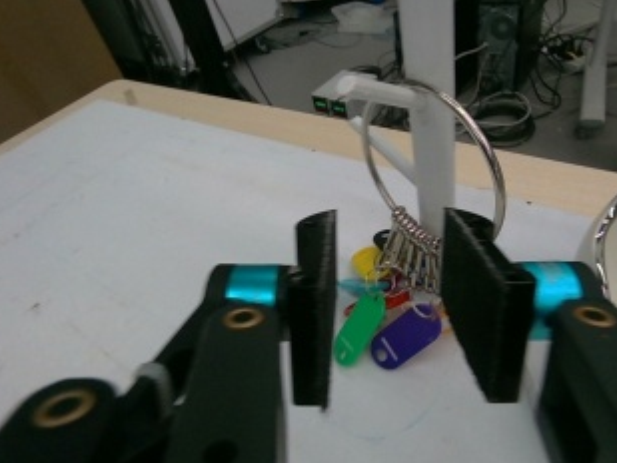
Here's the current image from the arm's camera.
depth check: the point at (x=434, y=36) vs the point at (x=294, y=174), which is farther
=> point at (x=294, y=174)
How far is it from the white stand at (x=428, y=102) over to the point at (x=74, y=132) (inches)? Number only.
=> 20.8
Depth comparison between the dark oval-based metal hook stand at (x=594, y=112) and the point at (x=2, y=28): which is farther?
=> not in frame
